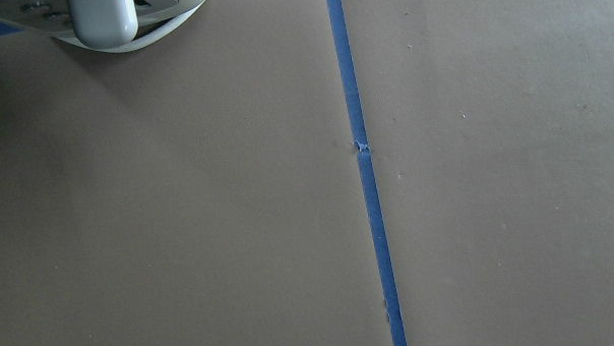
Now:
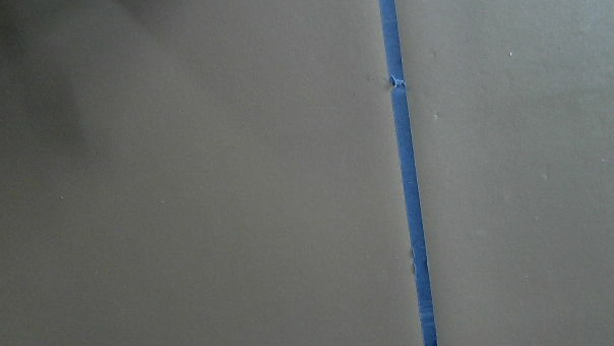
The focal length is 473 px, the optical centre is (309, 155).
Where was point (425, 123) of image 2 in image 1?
[390, 182]
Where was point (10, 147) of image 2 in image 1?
[7, 222]
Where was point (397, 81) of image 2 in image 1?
[362, 146]
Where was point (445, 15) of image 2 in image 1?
[402, 85]
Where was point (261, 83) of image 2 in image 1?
[237, 154]
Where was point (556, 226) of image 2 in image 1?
[518, 271]
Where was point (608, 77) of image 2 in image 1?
[555, 133]
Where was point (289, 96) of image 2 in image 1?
[263, 163]
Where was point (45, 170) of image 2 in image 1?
[39, 242]
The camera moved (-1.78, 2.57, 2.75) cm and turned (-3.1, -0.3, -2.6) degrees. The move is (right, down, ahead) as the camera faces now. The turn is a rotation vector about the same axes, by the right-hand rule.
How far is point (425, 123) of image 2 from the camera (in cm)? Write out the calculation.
In image 1: (390, 182)
Lens distortion: small
With the camera's turn undone = (390, 182) rotated by (3.1, 0.3, 2.6) degrees = (392, 160)
Shift in y = 160 - 123 = 37 px
Pixels from centre = 160 - 155 = 5 px
Depth = (focal length × move down - pixels from centre × move ahead) / shift = (473 × 2.57 - 5 × 2.75) / 37 = (1215.61 - 13.75) / 37 = 1201.86 / 37 = 32.5 cm
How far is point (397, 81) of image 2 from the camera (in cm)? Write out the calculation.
In image 1: (362, 146)
Lens distortion: small
With the camera's turn undone = (362, 146) rotated by (3.1, 0.3, 2.6) degrees = (366, 123)
Shift in y = 123 - 81 = 42 px
Pixels from centre = 123 - 155 = -32 px
Depth = (focal length × move down - pixels from centre × move ahead) / shift = (473 × 2.57 - (-32) × 2.75) / 42 = (1215.61 - (-88)) / 42 = 1303.61 / 42 = 31.0 cm
